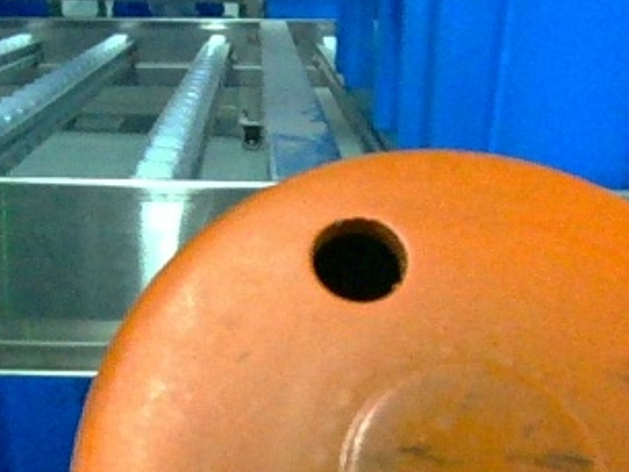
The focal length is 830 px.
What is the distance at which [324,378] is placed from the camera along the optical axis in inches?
2.82

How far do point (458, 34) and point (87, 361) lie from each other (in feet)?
0.727

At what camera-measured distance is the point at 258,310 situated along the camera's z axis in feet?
0.245

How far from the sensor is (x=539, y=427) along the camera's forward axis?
0.070 metres

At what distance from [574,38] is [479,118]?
4.9cm

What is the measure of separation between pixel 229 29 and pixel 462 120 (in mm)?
943

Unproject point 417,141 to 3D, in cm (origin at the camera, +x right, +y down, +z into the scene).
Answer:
(4.7, -4.3, 39.1)

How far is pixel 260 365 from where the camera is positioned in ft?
0.236

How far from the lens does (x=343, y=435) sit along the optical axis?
6.9cm

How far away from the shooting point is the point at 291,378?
0.071m

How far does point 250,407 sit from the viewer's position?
70 mm

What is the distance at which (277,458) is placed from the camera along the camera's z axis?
6.9 centimetres

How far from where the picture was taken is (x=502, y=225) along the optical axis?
0.261ft

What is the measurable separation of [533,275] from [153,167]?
429mm

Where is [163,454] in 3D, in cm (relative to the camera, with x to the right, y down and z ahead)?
(-1.3, 1.9, 6.9)

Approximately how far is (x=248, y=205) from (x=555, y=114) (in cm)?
31.2

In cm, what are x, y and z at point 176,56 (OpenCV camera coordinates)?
(-20.6, -26.6, 123.8)
